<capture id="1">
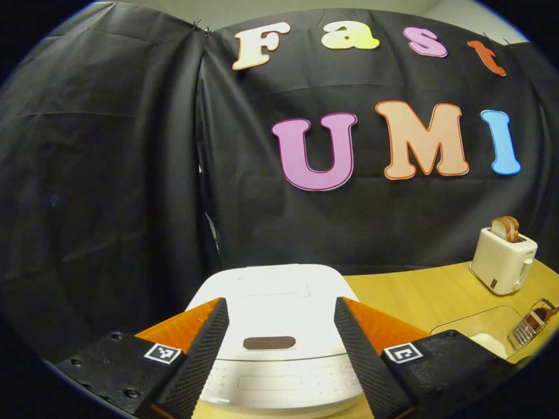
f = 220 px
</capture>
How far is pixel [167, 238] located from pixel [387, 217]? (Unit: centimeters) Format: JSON {"value_cm": 71.1}
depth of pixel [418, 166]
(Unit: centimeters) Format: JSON {"value_cm": 55.9}
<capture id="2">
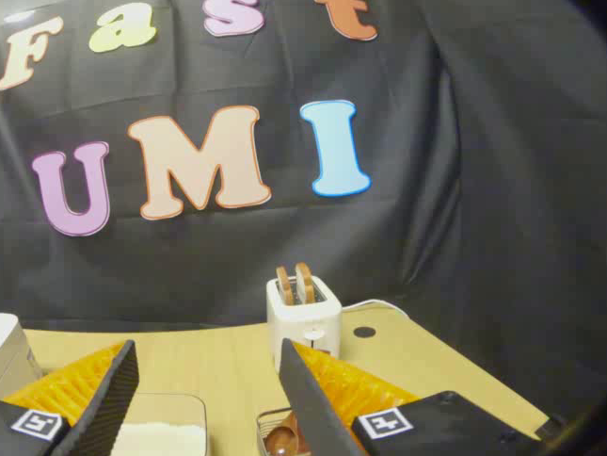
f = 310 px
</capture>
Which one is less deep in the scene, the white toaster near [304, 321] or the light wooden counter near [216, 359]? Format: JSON {"value": "white toaster"}
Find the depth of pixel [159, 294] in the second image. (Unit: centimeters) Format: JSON {"value_cm": 74.0}
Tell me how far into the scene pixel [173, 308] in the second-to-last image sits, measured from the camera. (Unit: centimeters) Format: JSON {"value_cm": 56.8}
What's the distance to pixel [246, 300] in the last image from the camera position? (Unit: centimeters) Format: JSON {"value_cm": 81.5}
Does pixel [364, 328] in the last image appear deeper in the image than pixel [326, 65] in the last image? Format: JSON {"value": false}
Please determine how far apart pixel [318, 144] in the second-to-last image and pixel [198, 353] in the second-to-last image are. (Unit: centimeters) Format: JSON {"value_cm": 68.4}
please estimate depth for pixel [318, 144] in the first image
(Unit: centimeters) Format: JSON {"value_cm": 65.9}
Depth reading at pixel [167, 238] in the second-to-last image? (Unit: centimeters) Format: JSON {"value_cm": 60.5}
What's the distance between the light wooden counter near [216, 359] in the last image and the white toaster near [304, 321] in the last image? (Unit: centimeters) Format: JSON {"value_cm": 25.0}
